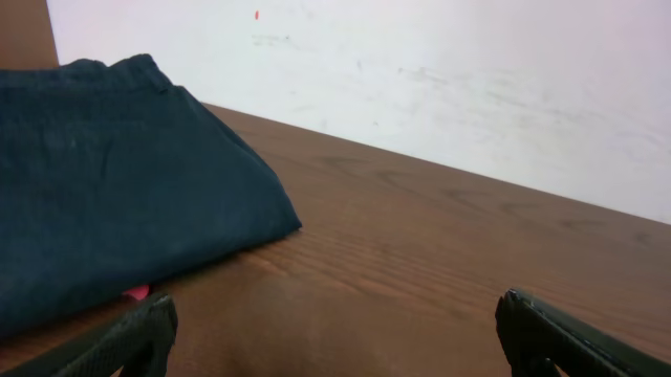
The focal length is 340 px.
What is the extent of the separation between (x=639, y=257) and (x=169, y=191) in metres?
0.634

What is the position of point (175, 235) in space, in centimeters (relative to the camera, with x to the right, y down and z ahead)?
(-11.9, 3.4, 24.8)

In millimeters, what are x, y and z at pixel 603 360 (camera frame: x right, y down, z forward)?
(47, 31, 60)

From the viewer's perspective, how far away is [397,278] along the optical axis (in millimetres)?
351

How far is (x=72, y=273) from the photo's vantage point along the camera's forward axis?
0.642 ft

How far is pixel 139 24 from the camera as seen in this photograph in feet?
1.813

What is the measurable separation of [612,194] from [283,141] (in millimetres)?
591

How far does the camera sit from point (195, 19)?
0.538 metres

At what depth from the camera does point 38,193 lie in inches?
8.30

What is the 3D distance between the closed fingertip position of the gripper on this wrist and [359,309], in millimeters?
225

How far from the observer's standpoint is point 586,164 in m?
0.584

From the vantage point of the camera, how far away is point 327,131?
60.6cm

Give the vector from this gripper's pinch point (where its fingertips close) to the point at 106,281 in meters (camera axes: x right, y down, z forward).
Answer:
(-0.144, 0.024, 0.116)

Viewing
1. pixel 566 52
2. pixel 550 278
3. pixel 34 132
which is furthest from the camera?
pixel 566 52

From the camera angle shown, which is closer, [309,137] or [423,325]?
[423,325]

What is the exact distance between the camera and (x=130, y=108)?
32.3 centimetres

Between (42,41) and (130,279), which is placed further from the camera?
(42,41)

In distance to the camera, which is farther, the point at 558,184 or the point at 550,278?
the point at 558,184

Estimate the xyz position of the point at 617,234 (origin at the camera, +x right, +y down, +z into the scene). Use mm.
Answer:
(453, 73, 546)

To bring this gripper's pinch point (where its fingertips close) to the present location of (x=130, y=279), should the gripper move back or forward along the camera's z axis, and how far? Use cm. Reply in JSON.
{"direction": "forward", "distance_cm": 13.0}

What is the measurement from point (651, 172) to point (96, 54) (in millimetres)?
981

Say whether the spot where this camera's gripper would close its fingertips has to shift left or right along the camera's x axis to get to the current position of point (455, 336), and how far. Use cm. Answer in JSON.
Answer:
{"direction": "right", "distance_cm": 10.7}

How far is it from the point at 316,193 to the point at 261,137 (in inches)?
6.37

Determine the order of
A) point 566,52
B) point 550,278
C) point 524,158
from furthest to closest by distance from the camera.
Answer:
point 524,158 → point 566,52 → point 550,278

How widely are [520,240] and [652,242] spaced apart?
0.276 m

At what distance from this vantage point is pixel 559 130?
560mm

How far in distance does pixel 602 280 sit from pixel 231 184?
18.35 inches
